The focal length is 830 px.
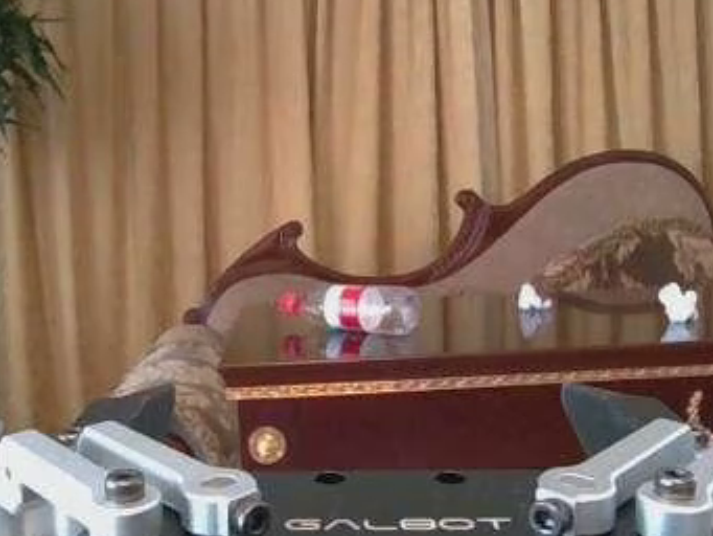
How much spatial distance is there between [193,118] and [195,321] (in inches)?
35.20

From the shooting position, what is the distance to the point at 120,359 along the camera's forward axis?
306.8cm

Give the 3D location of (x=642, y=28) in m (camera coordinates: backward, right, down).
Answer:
(-3.186, 1.116, -0.935)

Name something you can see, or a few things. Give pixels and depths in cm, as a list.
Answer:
- scraps (680, 304): 111.7 cm
- bottle (358, 308): 110.7 cm

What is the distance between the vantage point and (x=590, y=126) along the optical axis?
321.2 centimetres

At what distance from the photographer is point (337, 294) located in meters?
1.127

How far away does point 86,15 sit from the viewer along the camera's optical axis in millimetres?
2953

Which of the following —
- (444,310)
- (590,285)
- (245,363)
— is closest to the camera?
(245,363)

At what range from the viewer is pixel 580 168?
8.682 feet

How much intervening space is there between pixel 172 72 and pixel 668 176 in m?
1.773

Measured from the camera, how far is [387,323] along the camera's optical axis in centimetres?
109.2

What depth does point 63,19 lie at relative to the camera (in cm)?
294.4

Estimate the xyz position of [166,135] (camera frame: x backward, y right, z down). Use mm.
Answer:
(-3032, -710, -497)

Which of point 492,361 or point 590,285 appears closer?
point 492,361

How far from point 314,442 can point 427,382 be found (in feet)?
0.497

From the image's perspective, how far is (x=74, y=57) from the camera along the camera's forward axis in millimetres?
2964

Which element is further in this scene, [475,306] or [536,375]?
[475,306]

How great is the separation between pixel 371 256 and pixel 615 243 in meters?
1.010
